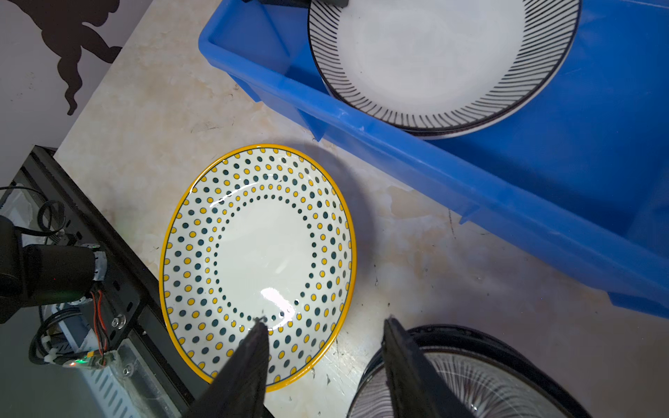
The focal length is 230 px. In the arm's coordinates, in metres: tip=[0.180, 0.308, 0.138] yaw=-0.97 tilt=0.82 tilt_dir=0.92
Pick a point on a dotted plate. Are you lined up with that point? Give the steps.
Dotted plate: pixel (259, 260)
Going straight down, the gripper lands at: (367, 300)
Offset right in the image: about -0.111 m
Offset up in the image: about 0.035 m
Image right, in the arm's axes = (cos(yaw), sin(yaw)) = (cos(-0.97), sin(-0.97)) = (0.565, -0.825)
Image up, in the arm's axes = (-sin(yaw), cos(yaw)) = (0.825, 0.565)
Move = offset right * image right + offset up * image up = -0.111 * (0.565, -0.825) + 0.035 * (0.825, 0.565) = (-0.034, 0.111) m
New position = tip + move = (0.180, 0.308) + (-0.034, 0.111) = (0.146, 0.419) m
Distance to move = sqrt((-0.034)^2 + 0.111^2) = 0.116 m
Lined up (within 0.02 m)? 0.116 >= 0.02, so no
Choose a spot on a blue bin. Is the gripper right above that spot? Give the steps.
Blue bin: pixel (558, 177)
Going straight down, the gripper lands at: (367, 300)
Offset right in the image: about 0.156 m
Offset up in the image: about 0.087 m
Image right, in the arm's axes = (cos(yaw), sin(yaw)) = (cos(-0.97), sin(-0.97)) = (0.565, -0.825)
Image up, in the arm's axes = (-sin(yaw), cos(yaw)) = (0.825, 0.565)
Move = offset right * image right + offset up * image up = 0.156 * (0.565, -0.825) + 0.087 * (0.825, 0.565) = (0.160, -0.080) m
New position = tip + move = (0.180, 0.308) + (0.160, -0.080) = (0.340, 0.228) m
Distance to move = sqrt(0.160^2 + (-0.080)^2) = 0.179 m
Lined up (within 0.02 m)? 0.179 >= 0.02, so no
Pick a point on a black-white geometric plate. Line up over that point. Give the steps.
Black-white geometric plate: pixel (437, 66)
Going straight down, the gripper lands at: (367, 300)
Offset right in the image: about 0.079 m
Offset up in the image: about 0.192 m
Image right, in the arm's axes = (cos(yaw), sin(yaw)) = (cos(-0.97), sin(-0.97)) = (0.565, -0.825)
Image up, in the arm's axes = (-sin(yaw), cos(yaw)) = (0.825, 0.565)
Move = offset right * image right + offset up * image up = 0.079 * (0.565, -0.825) + 0.192 * (0.825, 0.565) = (0.203, 0.043) m
New position = tip + move = (0.180, 0.308) + (0.203, 0.043) = (0.383, 0.351) m
Distance to move = sqrt(0.203^2 + 0.043^2) = 0.208 m
Lined up before moving (within 0.02 m)? 0.208 >= 0.02, so no
